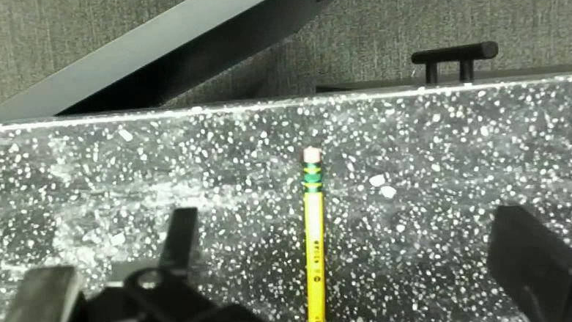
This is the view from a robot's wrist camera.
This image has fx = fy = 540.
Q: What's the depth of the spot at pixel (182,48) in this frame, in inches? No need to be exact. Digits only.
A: 11
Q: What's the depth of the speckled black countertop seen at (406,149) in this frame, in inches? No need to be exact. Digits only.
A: 10
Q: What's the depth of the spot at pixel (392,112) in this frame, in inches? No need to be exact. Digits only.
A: 10
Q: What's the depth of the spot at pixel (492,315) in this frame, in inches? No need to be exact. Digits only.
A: 10
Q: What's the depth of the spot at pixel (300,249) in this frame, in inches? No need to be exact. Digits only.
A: 10
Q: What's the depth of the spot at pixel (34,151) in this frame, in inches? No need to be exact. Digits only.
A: 9
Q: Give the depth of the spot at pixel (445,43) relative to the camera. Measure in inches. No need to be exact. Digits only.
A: 44
